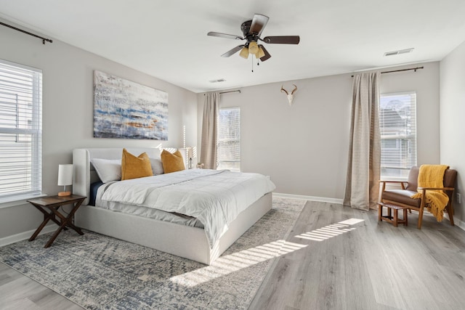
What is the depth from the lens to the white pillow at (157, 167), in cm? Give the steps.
Edge pixels: (155, 157), (158, 175)
Actual size parallel to the image plane ≈ 33.6 cm
Size in pixels = √((158 − 155)² + (175 − 157)²) = 18 px
Focal length ≈ 210 px
Distance = focal length × actual size ÷ size in pixels = 210 × 33.6 ÷ 18 = 392.0 cm
